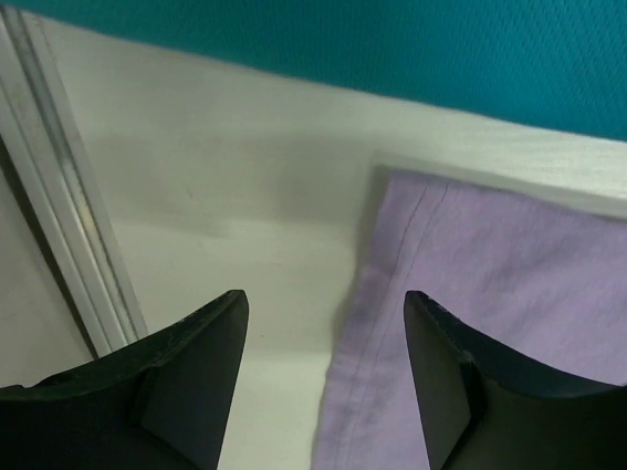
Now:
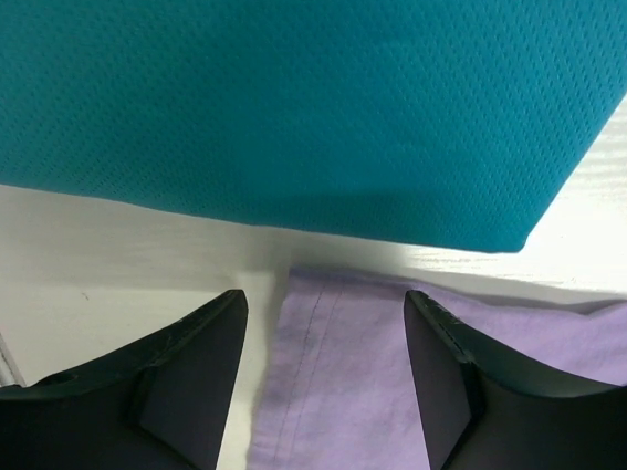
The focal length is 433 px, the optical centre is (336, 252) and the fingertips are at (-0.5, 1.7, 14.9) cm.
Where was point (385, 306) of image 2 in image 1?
[485, 221]
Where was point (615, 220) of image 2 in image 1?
out of view
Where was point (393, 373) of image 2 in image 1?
[485, 298]
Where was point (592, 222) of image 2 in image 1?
out of view
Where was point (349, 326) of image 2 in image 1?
[445, 241]
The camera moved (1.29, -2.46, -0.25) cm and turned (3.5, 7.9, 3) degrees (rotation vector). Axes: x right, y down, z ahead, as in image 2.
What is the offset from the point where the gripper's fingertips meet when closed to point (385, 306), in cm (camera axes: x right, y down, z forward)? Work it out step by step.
Match in image 1: (485, 221)
Lens distortion: small
With the camera's turn undone = (485, 221) rotated by (-3.5, -7.9, -3) degrees = (419, 242)
Disparity in y = 242 − 306 = -64 px
Pixels from centre = 242 − 252 = -10 px
Depth = (focal length × move down − pixels from centre × move ahead) ÷ disparity = (433 × (-2.46) − (-10) × (-0.25)) ÷ (-64) = (-1065.18 − 2.5) ÷ (-64) = -1067.68 ÷ (-64) = 16.7 cm
Right of the camera = (x − centre x) × depth ÷ focal length = (385 − 336) × 16.7 ÷ 433 = 1.9 cm
Down from the camera = (y − centre y) × depth ÷ focal length = (306 − 252) × 16.7 ÷ 433 = 2.1 cm
Offset = (right, down, depth) − fingertips = (1.9, 2.1, 16.7) − (-0.5, 1.7, 14.9) = (2.4, 0.4, 1.8) cm
Is that point where the fingertips would close? maybe
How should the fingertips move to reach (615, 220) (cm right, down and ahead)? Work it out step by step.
Match in image 1: out of view, so can't triangulate
Estimated depth ≈ 14.8 cm
Right of the camera ≈ 9.7 cm
Down from the camera ≈ -1.1 cm
Offset = (right, down, depth) − fingertips = (9.7, -1.1, 14.8) − (-0.5, 1.7, 14.9) = (10.2, -2.8, -0.1) cm
Is that point where the fingertips would close? no
